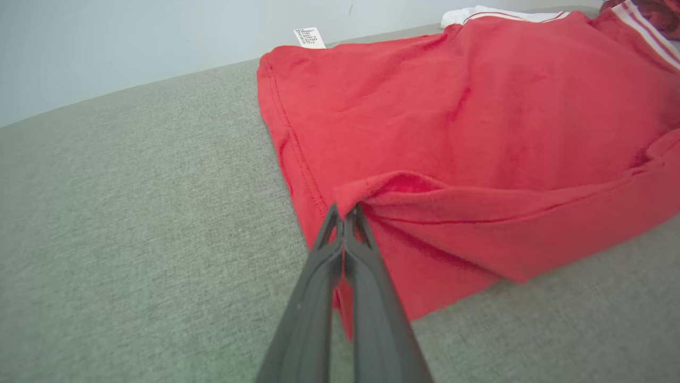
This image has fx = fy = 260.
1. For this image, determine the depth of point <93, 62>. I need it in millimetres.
390 millimetres or so.
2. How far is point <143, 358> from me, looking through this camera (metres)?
Somewhere near 0.106 metres.
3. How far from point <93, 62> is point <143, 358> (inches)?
approx 20.2 inches
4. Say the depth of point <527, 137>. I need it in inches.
7.2 inches or so.
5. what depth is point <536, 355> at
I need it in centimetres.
Looks like 10.7 centimetres.
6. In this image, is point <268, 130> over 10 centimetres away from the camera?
yes
